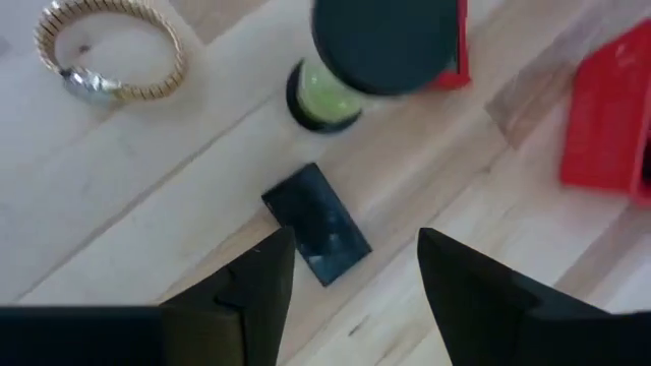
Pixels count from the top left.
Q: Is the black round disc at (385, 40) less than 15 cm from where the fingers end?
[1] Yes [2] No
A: [1] Yes
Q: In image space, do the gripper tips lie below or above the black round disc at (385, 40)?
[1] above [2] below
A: [2] below
